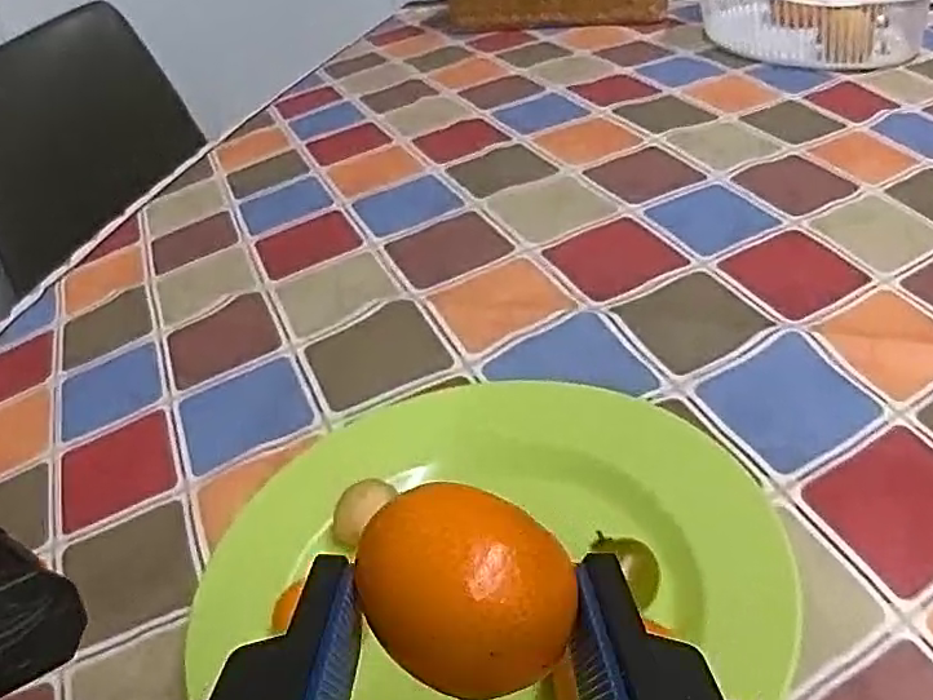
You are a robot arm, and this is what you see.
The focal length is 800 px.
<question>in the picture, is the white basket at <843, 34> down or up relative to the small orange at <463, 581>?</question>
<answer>up</answer>
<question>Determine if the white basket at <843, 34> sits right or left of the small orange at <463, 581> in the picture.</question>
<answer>right</answer>
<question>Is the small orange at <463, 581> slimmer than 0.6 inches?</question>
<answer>no</answer>
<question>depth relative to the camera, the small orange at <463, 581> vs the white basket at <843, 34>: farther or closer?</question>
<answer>closer</answer>
